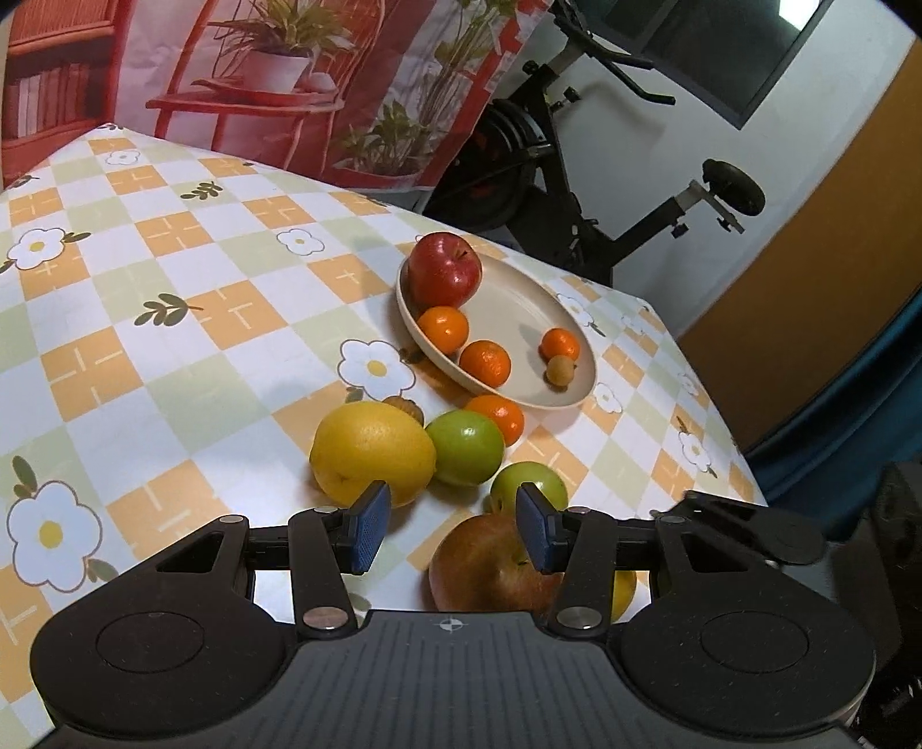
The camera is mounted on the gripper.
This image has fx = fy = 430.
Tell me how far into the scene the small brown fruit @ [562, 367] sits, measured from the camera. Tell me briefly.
Somewhere near 36.1 cm.
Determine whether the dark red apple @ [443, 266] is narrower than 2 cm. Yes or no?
No
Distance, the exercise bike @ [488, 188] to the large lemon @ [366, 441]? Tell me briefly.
133.3 cm or so.
